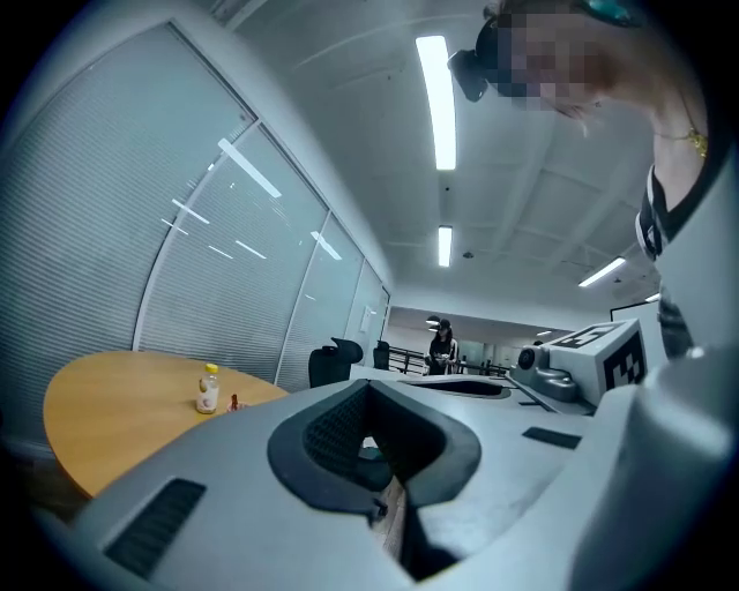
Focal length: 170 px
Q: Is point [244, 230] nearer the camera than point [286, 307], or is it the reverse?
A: point [244, 230]
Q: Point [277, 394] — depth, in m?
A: 0.81
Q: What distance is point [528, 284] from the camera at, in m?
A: 3.68
